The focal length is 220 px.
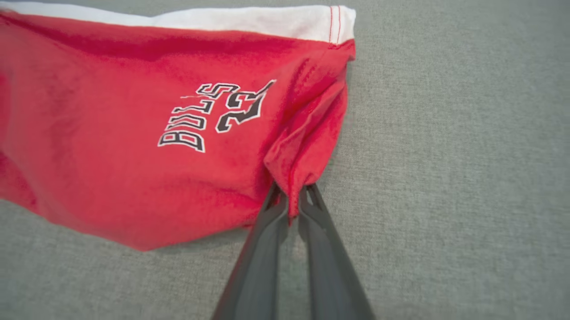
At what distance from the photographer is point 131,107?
0.472 feet

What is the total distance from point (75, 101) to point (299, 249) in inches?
6.97

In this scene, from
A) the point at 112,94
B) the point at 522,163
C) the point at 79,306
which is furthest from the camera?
the point at 112,94

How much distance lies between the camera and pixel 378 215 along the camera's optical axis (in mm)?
118

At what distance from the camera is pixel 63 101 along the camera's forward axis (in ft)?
0.47

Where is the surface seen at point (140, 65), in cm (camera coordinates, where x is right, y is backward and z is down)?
(-10.7, -15.8, -6.9)

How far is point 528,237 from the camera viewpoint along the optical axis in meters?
0.11

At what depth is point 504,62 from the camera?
0.16m

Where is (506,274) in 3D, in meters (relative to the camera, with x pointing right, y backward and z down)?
(0.111, -0.104, 0.058)

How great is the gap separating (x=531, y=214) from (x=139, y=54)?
0.27 m

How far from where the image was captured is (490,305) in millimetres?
100

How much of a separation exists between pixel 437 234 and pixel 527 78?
0.15 m

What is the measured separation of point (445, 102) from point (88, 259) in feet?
0.78

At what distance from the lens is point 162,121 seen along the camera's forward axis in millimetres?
134

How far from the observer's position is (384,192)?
0.401 ft

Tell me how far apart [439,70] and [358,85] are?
64mm

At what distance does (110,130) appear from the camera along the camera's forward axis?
134mm

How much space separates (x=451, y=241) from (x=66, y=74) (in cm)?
27.0

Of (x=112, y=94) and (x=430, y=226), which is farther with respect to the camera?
(x=112, y=94)

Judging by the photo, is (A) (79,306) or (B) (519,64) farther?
(B) (519,64)

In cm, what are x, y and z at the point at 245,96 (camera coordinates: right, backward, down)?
(-2.4, -13.2, -3.8)

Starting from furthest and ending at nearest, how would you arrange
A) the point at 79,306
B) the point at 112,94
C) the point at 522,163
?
1. the point at 112,94
2. the point at 522,163
3. the point at 79,306
